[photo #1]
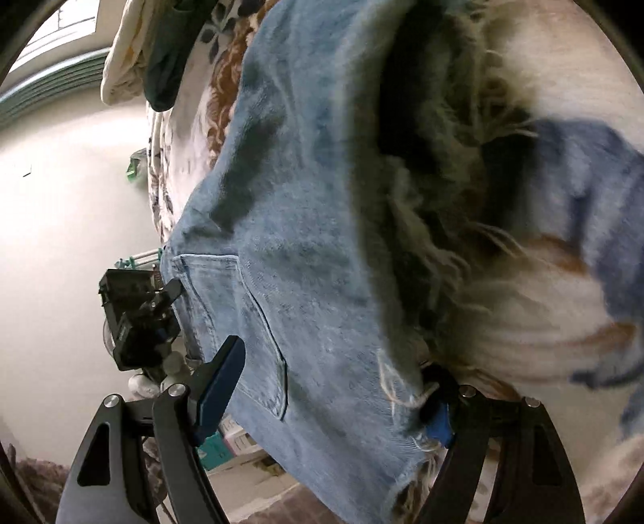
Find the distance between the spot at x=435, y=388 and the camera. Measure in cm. 7.4 centimetres
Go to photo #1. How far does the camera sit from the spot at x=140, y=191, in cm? 140.9 centimetres
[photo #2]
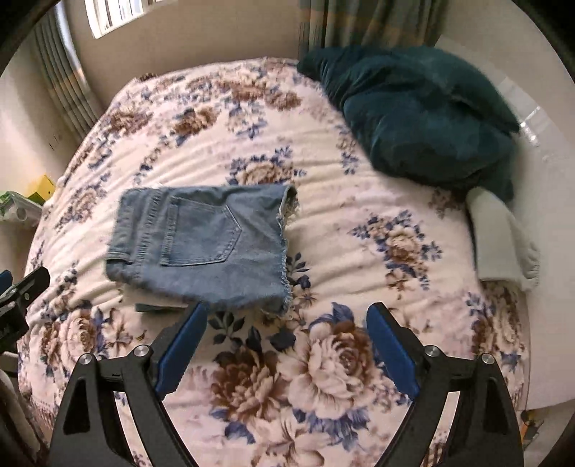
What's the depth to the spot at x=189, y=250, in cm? 28.4 centimetres
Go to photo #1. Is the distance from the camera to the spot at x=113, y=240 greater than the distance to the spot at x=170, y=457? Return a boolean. true
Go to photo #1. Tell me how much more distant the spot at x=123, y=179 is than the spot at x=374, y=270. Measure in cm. 121.7 centimetres
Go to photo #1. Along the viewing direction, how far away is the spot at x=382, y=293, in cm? 7.2 centimetres
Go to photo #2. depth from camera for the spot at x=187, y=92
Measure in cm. 62.6 centimetres
